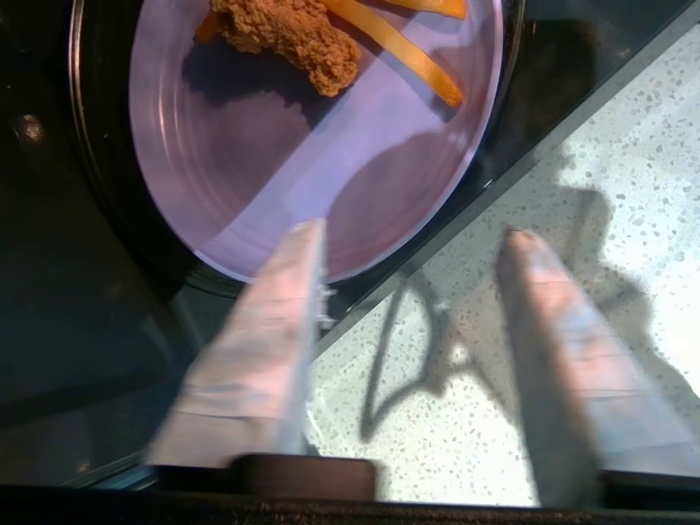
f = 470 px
[request] Which sits in front relative to the camera, the lilac plate at pixel (248, 161) or the point at (423, 174)?
[reply] point at (423, 174)
[request] how far away is the point at (257, 40) from the camera in this shot
(Unit: cm) Number only.
[reply] 22.1
[request] The point at (148, 351): how much farther than the point at (685, 98) in cm? Number only.
[reply] 8.2
[request] Find the distance between the point at (3, 219) and the camera. (Unit: cm) Number only.
[reply] 25.5
[request] what depth is the point at (462, 275) at
(Unit: cm) Number only.
[reply] 26.3
[request] Range to the point at (483, 370) in cm? Number only.
[reply] 25.9
